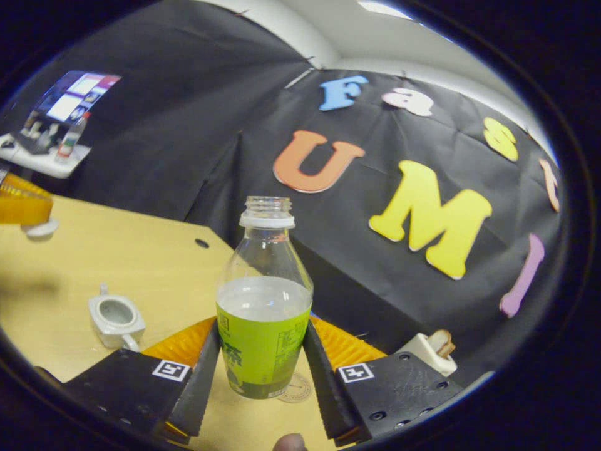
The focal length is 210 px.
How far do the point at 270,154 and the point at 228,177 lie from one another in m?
0.245

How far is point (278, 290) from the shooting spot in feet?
0.326

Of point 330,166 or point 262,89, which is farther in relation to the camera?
point 262,89

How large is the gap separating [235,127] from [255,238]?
1.065 meters

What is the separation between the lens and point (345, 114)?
31.27 inches

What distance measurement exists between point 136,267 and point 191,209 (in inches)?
27.00

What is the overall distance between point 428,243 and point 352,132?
572 mm

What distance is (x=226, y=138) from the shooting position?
0.916 meters

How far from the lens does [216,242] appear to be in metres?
0.743

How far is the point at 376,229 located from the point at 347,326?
0.345 meters

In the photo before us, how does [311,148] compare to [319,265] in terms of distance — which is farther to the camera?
[311,148]

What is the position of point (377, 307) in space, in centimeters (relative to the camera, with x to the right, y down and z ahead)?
(23.1, 26.0, 50.6)

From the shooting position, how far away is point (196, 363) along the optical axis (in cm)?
6.3

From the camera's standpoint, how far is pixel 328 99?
2.865ft

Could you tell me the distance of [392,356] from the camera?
6.8cm

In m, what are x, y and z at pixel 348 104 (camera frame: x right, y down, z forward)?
(0.272, -0.681, 0.814)

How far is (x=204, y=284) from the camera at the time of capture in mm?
418

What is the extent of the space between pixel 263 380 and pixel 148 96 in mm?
1340

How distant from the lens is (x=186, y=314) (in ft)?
0.932

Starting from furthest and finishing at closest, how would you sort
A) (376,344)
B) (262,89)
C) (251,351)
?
1. (262,89)
2. (376,344)
3. (251,351)

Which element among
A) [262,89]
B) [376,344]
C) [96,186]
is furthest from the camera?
[262,89]

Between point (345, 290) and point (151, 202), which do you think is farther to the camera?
point (151, 202)

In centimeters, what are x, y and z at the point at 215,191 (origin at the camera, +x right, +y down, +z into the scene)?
(-41.3, -19.4, 90.6)
